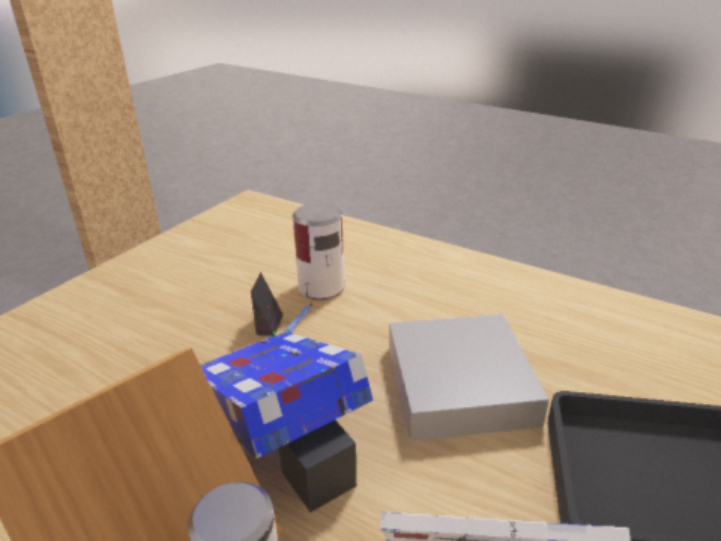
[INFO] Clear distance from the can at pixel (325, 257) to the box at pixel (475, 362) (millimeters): 132
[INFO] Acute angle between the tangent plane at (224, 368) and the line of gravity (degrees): 65
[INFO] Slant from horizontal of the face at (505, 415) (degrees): 90
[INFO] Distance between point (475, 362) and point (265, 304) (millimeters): 276
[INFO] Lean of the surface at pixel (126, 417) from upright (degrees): 35
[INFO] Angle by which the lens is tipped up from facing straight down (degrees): 59
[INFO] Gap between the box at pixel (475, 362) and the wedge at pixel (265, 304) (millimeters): 146
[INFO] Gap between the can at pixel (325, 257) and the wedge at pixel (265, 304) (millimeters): 45
